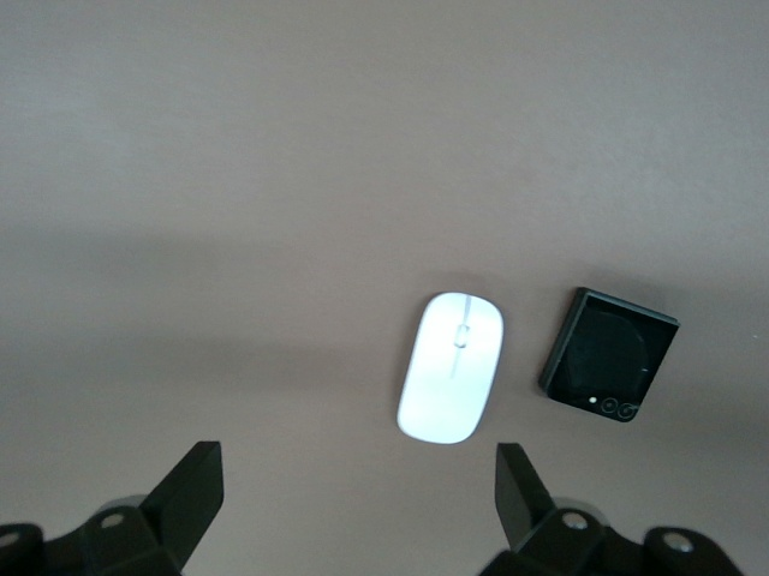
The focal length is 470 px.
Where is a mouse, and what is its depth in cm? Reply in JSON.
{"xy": [458, 345], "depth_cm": 31.6}
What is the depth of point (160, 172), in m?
0.313
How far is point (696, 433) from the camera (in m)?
0.353
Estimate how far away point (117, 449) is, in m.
0.351
